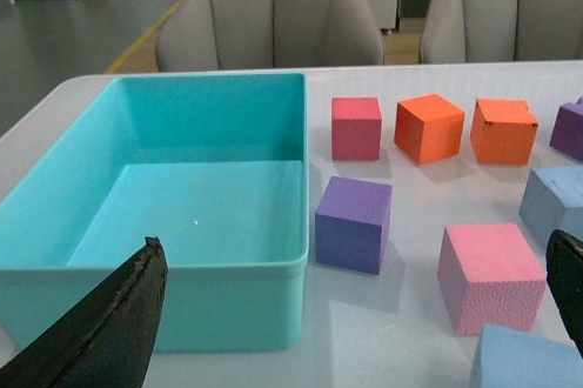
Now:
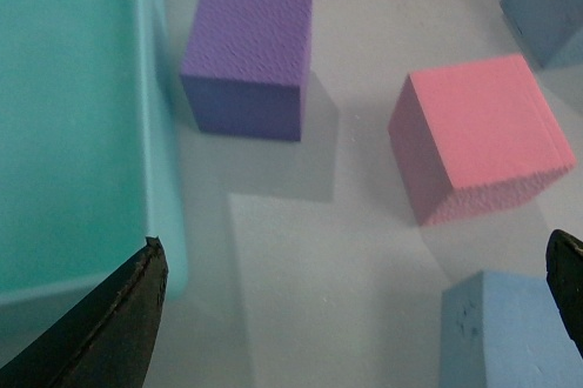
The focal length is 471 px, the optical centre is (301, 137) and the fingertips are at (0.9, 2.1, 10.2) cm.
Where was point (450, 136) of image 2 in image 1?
[467, 256]
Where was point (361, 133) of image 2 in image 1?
[420, 277]
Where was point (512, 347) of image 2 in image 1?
[498, 361]
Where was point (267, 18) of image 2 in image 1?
[365, 193]
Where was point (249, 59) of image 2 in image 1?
[354, 210]
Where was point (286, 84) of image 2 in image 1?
[373, 223]
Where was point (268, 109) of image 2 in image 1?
[361, 244]
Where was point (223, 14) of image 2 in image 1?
[342, 189]
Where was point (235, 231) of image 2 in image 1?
[332, 321]
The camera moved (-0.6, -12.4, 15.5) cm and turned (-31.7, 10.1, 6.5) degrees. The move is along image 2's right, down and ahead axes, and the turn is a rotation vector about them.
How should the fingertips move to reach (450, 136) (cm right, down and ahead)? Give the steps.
In image 1: (467, 256)
Lens distortion: small
Corrected for the turn = (467, 256) rotated by (31.7, -10.1, -6.5) degrees = (377, -26)
Parallax in y = -26 - 136 = -162 px
Pixels from centre = -26 - 137 = -163 px
Depth = (focal length * move down - pixels from centre * move ahead) / parallax = (471 * (-12.4) - (-163) * 15.5) / (-162) = (-5840.4 - (-2526.5)) / (-162) = -3313.9 / (-162) = 20.5 cm
Right of the camera = (x - centre x) * depth / focal length = (450 - 301) * 20.5 / 471 = 6.5 cm
Down from the camera = (y - centre y) * depth / focal length = (136 - 137) * 20.5 / 471 = 0.0 cm
Offset = (right, down, depth) - fingertips = (6.5, 0.0, 20.5) - (0.9, 2.1, 10.2) = (5.6, -2.1, 10.3) cm
Between the fingers? no
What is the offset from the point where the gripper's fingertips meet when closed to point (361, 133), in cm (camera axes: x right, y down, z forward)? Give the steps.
In image 1: (420, 277)
Lens distortion: small
Corrected for the turn = (420, 277) rotated by (31.7, -10.1, -6.5) degrees = (332, 0)
Parallax in y = 0 - 133 = -133 px
Pixels from centre = 0 - 137 = -137 px
Depth = (focal length * move down - pixels from centre * move ahead) / parallax = (471 * (-12.4) - (-137) * 15.5) / (-133) = (-5840.4 - (-2123.5)) / (-133) = -3716.9 / (-133) = 27.9 cm
Right of the camera = (x - centre x) * depth / focal length = (361 - 301) * 27.9 / 471 = 3.6 cm
Down from the camera = (y - centre y) * depth / focal length = (133 - 137) * 27.9 / 471 = -0.2 cm
Offset = (right, down, depth) - fingertips = (3.6, -0.2, 27.9) - (0.9, 2.1, 10.2) = (2.7, -2.3, 17.7) cm
Between the fingers? no
